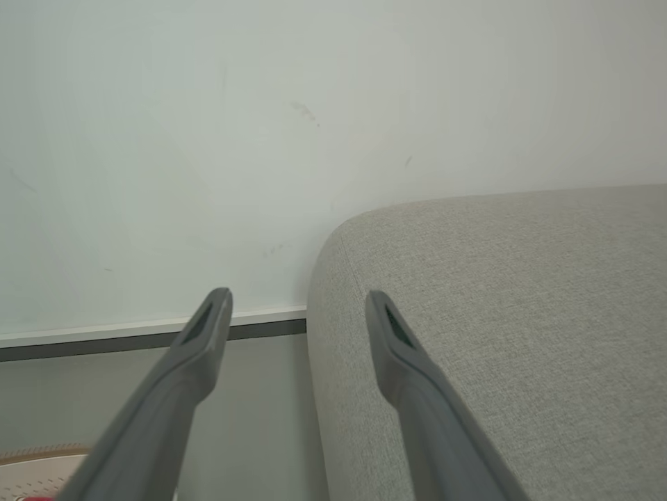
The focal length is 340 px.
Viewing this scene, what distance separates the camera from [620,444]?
0.170 meters

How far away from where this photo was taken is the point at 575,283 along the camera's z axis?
0.270m

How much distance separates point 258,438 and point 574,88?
73.2 centimetres

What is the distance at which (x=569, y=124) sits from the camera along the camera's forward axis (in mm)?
576

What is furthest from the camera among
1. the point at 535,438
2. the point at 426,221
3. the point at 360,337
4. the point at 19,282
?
the point at 19,282

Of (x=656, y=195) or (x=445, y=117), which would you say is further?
(x=445, y=117)

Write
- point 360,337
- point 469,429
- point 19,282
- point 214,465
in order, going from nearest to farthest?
point 469,429, point 360,337, point 214,465, point 19,282

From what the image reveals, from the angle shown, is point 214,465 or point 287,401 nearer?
point 214,465

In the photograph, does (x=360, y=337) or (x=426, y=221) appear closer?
(x=360, y=337)

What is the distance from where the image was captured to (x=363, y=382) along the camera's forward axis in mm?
252

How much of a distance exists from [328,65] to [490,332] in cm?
39.9

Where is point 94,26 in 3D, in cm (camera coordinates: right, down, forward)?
(-29.0, -27.4, 39.3)

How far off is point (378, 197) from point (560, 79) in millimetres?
314

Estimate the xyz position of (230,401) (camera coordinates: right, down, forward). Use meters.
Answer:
(-0.184, 0.268, 0.564)

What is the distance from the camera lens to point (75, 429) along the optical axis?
0.495 metres

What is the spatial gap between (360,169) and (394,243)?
0.763ft

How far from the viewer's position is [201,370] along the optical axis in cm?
7.8

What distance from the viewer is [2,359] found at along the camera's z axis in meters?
0.596

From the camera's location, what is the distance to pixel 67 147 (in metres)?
0.449

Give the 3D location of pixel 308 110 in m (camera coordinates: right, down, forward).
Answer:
(-0.039, -0.198, 0.493)

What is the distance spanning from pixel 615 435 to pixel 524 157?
1.688 ft

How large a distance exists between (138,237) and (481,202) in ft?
1.689

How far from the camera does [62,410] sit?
1.716 ft
